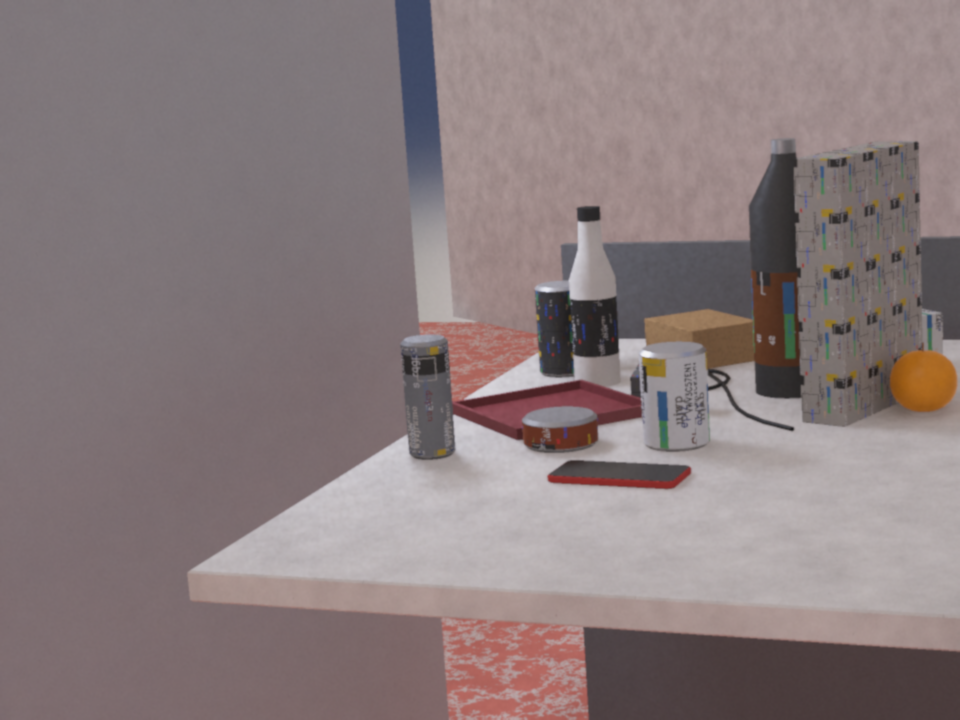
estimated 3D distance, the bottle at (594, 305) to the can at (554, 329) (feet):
0.3
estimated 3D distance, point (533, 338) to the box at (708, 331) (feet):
14.2
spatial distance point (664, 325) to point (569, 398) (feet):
0.8
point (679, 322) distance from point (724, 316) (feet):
0.2
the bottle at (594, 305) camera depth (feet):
7.3
